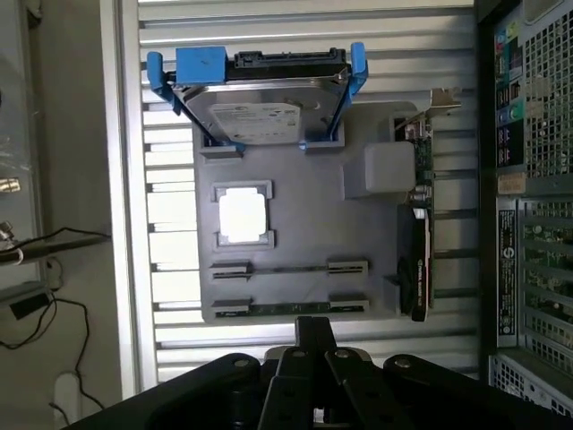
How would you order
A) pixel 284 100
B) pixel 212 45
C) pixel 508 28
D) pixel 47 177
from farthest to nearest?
1. pixel 47 177
2. pixel 212 45
3. pixel 508 28
4. pixel 284 100

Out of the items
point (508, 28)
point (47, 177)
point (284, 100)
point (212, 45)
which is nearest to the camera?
point (284, 100)

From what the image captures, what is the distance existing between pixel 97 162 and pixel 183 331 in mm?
1057

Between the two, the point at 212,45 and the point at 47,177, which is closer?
the point at 212,45

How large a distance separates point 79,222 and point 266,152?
1.128 meters

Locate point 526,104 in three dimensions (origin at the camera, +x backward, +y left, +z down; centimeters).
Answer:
(-28.3, -19.6, -9.3)

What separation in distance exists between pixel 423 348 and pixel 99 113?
1.253m

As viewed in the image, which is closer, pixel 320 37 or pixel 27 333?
pixel 320 37

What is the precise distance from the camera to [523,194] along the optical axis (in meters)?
0.296

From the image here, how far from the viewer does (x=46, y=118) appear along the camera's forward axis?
1210 millimetres

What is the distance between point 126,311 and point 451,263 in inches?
12.97

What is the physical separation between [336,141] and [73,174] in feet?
3.937

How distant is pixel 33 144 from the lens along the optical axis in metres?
1.128

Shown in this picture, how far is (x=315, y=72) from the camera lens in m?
0.190

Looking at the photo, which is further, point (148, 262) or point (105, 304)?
point (105, 304)

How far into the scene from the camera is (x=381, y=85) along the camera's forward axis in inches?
13.66

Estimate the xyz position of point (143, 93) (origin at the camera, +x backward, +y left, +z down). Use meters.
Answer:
(-0.349, 0.142, -0.125)

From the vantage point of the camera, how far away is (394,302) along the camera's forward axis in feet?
1.024

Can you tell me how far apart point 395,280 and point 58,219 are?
1267 millimetres

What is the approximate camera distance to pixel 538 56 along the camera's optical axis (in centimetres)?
26.8

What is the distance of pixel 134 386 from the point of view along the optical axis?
0.354 metres

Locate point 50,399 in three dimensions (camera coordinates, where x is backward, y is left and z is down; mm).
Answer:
(-1272, 859, 657)

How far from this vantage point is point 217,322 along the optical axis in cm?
35.3
